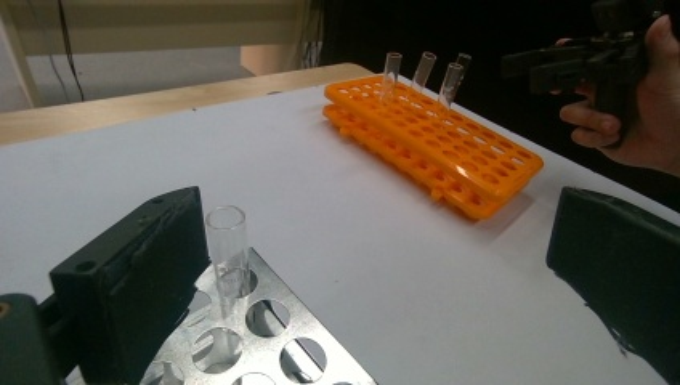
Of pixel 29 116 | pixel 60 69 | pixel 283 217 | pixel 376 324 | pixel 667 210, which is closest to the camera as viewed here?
pixel 376 324

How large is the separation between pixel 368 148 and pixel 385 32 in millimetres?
1117

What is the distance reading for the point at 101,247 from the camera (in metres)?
0.064

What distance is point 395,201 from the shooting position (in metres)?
0.353

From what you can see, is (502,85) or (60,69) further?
(60,69)

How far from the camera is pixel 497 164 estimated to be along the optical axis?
35.3cm

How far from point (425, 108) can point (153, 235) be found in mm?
407

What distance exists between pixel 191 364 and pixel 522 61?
393mm

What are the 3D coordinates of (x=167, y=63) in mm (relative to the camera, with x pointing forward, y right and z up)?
(2075, -1033, 776)

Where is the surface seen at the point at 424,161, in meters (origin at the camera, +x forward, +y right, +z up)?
(0.378, 0.091, 0.034)

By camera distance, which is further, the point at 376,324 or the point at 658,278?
the point at 376,324

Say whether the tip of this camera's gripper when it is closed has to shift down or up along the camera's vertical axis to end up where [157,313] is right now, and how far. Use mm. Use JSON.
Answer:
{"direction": "down", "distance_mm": 23}

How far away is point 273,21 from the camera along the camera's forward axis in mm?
1680

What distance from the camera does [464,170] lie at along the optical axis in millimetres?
332

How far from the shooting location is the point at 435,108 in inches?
17.30

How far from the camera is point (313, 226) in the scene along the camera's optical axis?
0.303 metres

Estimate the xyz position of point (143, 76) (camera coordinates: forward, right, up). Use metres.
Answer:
(1.891, -1.074, 0.637)

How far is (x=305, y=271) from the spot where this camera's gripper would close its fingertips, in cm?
16.7

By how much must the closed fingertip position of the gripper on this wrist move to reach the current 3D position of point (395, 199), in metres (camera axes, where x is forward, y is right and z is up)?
(0.244, 0.047, -0.005)

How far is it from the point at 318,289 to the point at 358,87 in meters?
0.286

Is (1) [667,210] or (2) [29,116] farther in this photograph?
(1) [667,210]

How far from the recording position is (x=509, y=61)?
364mm

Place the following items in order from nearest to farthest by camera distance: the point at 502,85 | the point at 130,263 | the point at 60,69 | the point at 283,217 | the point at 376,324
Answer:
the point at 130,263, the point at 376,324, the point at 283,217, the point at 502,85, the point at 60,69

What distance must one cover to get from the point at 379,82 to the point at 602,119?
26.1cm

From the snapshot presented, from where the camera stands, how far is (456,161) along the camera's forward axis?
0.341 metres

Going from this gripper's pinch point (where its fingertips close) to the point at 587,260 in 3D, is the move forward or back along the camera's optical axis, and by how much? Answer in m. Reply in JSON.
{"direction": "back", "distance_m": 0.033}

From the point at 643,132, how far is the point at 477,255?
21.4 cm
